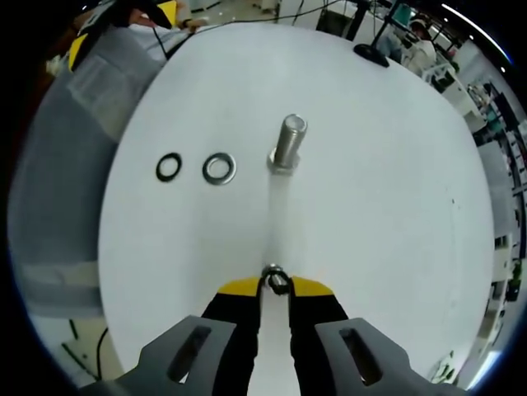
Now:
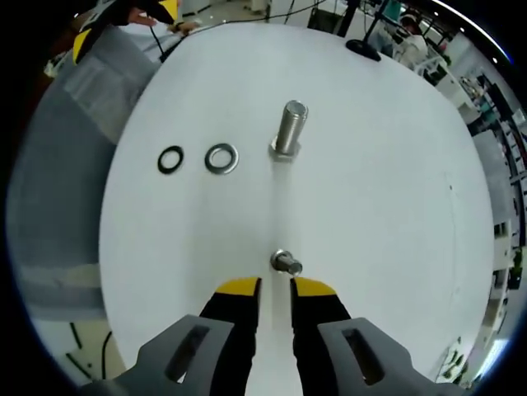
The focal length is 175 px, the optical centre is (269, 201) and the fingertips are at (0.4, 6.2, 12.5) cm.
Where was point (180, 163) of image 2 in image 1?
[178, 171]
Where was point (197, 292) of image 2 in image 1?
[196, 295]
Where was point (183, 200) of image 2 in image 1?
[180, 209]
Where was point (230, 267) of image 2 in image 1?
[227, 274]
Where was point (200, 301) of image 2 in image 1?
[201, 302]
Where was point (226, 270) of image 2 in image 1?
[223, 276]
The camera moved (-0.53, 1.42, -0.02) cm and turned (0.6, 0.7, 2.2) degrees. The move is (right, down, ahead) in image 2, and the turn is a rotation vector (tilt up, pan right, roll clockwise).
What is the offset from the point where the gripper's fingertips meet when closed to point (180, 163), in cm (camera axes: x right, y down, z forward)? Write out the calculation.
In image 1: (178, 171)
Lens distortion: too large to triangulate
Depth by eye: about 16.7 cm
Right of the camera: about -9.6 cm
Down from the camera: about -4.1 cm
From the fingertips = (right, down, depth) - fingertips = (-9.6, -4.1, 16.7) - (0.4, 6.2, 12.5) = (-10.0, -10.3, 4.2) cm
Between the fingers? no
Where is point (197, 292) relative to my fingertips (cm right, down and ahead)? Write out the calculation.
In image 1: (196, 295)
Lens distortion: too large to triangulate
Depth by eye: about 14.0 cm
Right of the camera: about -6.9 cm
Down from the camera: about 8.7 cm
From the fingertips = (right, down, depth) - fingertips = (-6.9, 8.7, 14.0) - (0.4, 6.2, 12.5) = (-7.3, 2.5, 1.5) cm
Between the fingers? no
